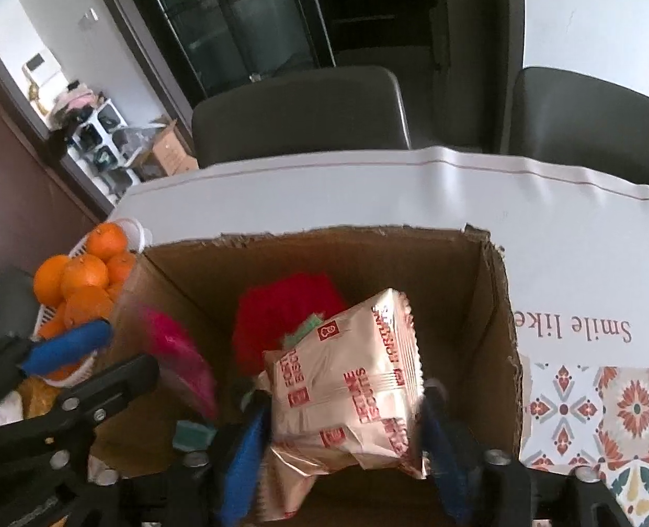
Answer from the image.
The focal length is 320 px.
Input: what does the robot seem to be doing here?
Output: moving a packet in or out of a box
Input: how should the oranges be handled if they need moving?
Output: gently, without squeezing hard
Input: Can you measure the tan fortune biscuit bag at (355, 370) to the open cardboard box at (497, 329)?
Output: Roughly 8.2 cm in a straight line.
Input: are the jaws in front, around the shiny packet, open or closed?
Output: they're partly open, with the packet between them.
